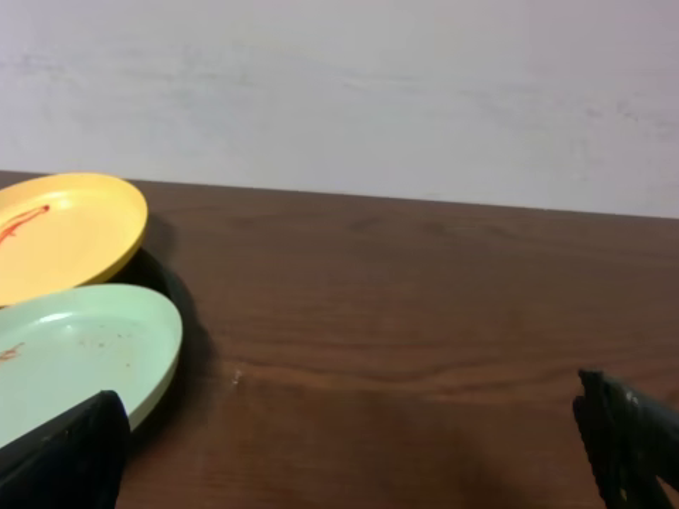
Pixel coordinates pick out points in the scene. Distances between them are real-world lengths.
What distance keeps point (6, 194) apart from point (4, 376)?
231 millimetres

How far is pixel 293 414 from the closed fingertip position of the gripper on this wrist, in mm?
225

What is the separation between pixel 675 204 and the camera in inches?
23.12

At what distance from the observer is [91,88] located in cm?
55.9

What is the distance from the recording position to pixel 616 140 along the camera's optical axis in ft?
1.808

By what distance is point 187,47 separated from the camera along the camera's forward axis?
0.528m

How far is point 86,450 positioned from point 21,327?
30.9 cm

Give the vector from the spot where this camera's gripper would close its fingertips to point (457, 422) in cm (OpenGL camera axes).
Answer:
(8.0, -7.8, -21.4)

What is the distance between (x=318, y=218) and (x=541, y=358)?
292 millimetres

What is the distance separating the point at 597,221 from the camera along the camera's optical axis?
23.38 inches

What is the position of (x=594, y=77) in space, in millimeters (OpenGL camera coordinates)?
(291, 202, -517)

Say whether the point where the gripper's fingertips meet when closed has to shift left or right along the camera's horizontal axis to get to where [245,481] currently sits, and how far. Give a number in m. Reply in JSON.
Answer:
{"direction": "left", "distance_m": 0.054}

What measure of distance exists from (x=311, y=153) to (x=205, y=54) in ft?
0.551

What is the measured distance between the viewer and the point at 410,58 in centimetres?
51.9

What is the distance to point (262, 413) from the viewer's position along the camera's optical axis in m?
0.305

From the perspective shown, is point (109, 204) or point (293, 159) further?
point (293, 159)

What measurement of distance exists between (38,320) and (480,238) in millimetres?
439

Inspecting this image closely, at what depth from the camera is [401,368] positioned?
0.348 metres

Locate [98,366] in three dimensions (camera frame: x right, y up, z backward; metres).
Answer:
(-0.163, -0.076, -0.308)

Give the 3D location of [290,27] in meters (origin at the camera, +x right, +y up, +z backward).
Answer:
(-0.054, 0.254, -0.511)

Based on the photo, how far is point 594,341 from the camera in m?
0.389

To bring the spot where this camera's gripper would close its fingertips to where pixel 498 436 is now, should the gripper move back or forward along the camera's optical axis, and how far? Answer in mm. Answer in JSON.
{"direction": "forward", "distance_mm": 206}

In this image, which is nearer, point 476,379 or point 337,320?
point 476,379

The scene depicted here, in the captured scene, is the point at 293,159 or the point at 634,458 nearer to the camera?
the point at 634,458

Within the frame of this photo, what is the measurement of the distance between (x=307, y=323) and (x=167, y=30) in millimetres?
380

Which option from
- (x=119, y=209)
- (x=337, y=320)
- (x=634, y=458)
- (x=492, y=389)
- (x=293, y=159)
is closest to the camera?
(x=634, y=458)

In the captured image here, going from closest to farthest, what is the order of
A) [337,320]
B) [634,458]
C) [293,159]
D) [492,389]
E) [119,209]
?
[634,458]
[492,389]
[337,320]
[119,209]
[293,159]
